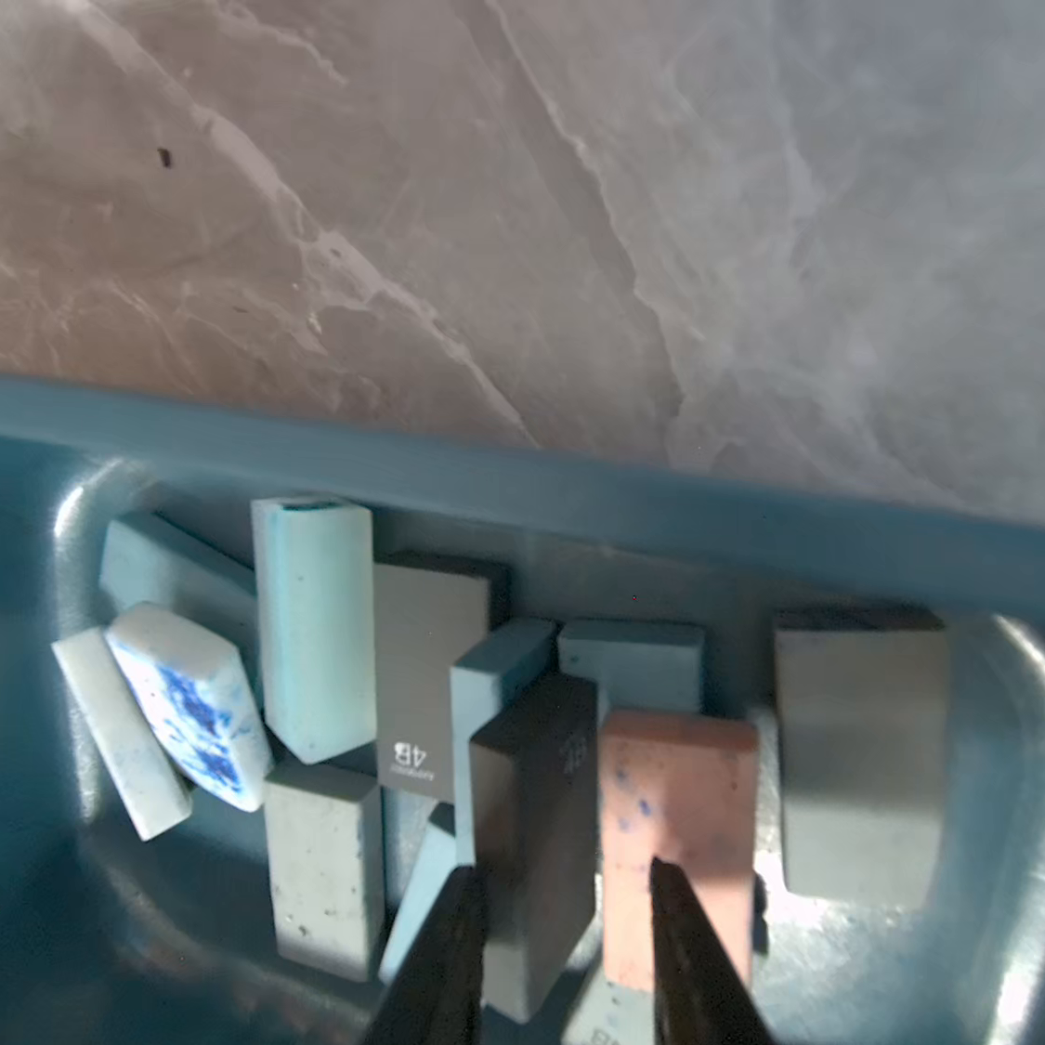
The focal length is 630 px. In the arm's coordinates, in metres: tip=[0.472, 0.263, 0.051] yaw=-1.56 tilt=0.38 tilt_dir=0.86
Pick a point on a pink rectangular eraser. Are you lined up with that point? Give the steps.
Pink rectangular eraser: pixel (677, 764)
Spot straight below the gripper: (581, 879)
Gap right in the picture ≈ 0.013 m
Gap up in the picture ≈ 0.019 m
Picture right, in the arm's axes = (cos(yaw), sin(yaw)) = (cos(-1.56), sin(-1.56)) = (0.011, -1.000)
Picture up, in the arm's axes = (-sin(yaw), cos(yaw)) = (1.000, 0.011)
Move = gap right · picture right + gap up · picture up = 0.013 · (0.011, -1.000) + 0.019 · (1.000, 0.011) = (0.019, -0.013) m
Target = tip + move = (0.472, 0.263) + (0.019, -0.013) = (0.491, 0.250) m
Length of the move = √(0.019² + (-0.013)²) = 0.023 m
Lined up (within 0.02 m)? 0.023 ≥ 0.02, so no
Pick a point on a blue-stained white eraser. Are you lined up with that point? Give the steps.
Blue-stained white eraser: pixel (182, 663)
Spot straight below the gripper: (581, 879)
Gap right in the picture ≈ -0.076 m
Gap up in the picture ≈ 0.025 m
Picture right, in the arm's axes = (cos(yaw), sin(yaw)) = (cos(-1.56), sin(-1.56)) = (0.011, -1.000)
Picture up, in the arm's axes = (-sin(yaw), cos(yaw)) = (1.000, 0.011)
Move = gap right · picture right + gap up · picture up = -0.076 · (0.011, -1.000) + 0.025 · (1.000, 0.011) = (0.024, 0.076) m
Target = tip + move = (0.472, 0.263) + (0.024, 0.076) = (0.496, 0.339) m
Length of the move = √(0.024² + 0.076²) = 0.080 m
Lined up (within 0.02 m)? 0.080 ≥ 0.02, so no
